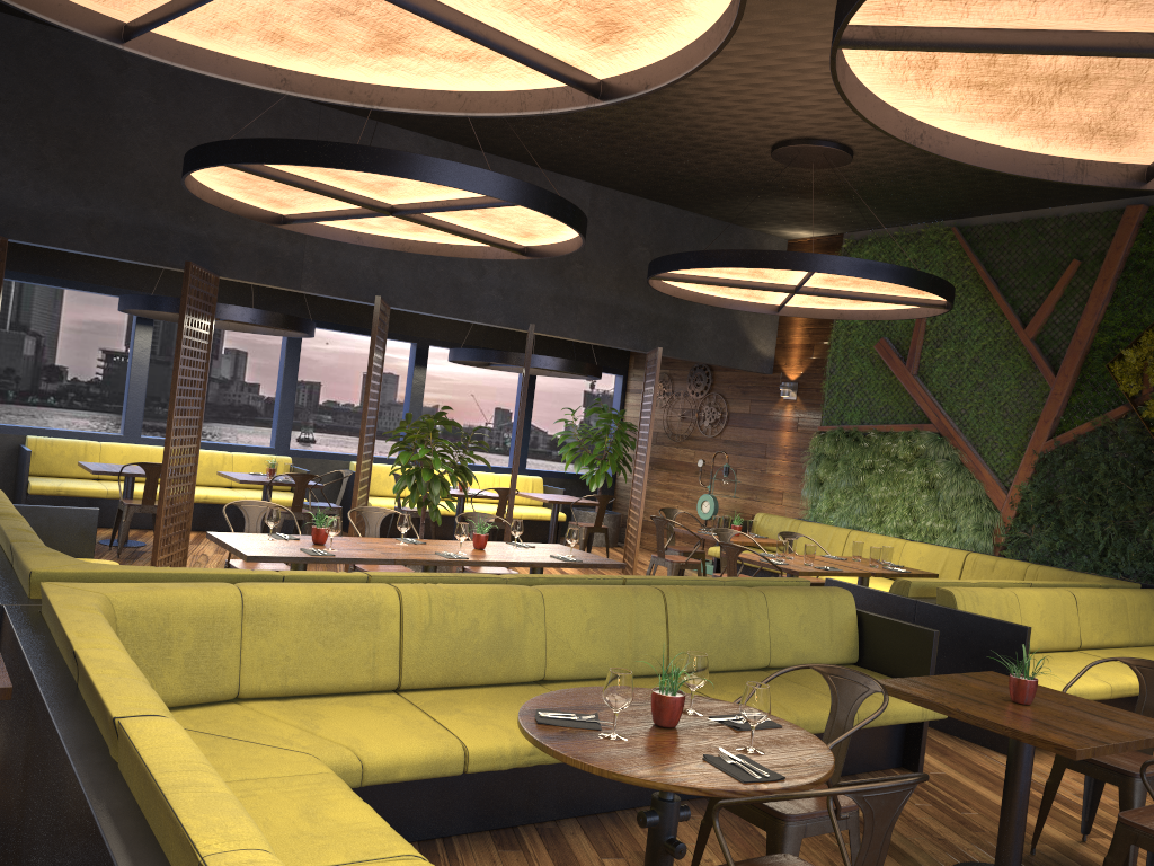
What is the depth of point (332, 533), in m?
6.17
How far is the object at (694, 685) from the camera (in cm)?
343.8
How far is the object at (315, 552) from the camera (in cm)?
604.5
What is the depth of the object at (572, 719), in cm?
318.6
